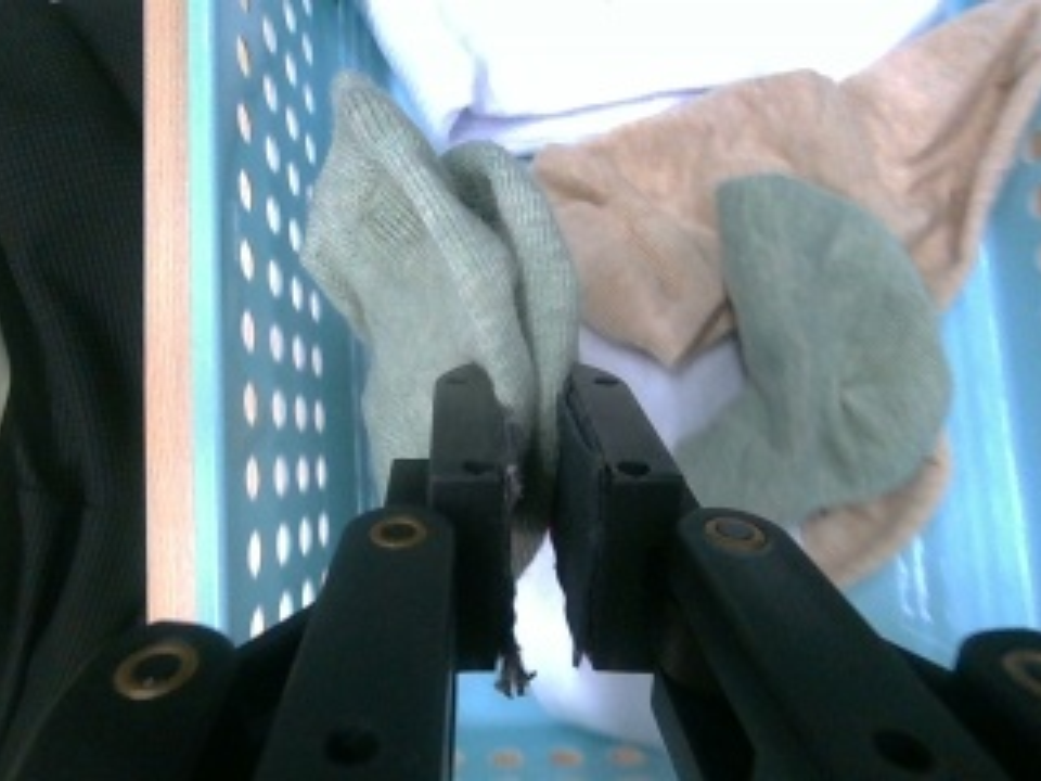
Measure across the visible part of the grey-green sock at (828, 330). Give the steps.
Real span ≈ 7.5 cm
Edge pixels: (798, 519), (848, 207)
Span in pixels = √((848 - 798)² + (519 - 207)²) = 316 px
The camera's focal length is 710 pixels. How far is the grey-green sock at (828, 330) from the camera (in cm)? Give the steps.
Distance from the camera = focal length · real span / span in pixels = 710 · 7.5 / 316 = 16.9 cm
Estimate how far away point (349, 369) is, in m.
0.21
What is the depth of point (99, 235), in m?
0.24
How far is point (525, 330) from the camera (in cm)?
11.5
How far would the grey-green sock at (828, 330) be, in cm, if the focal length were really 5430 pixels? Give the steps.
Distance from the camera = focal length · real span / span in pixels = 5430 · 7.5 / 316 = 128.9 cm
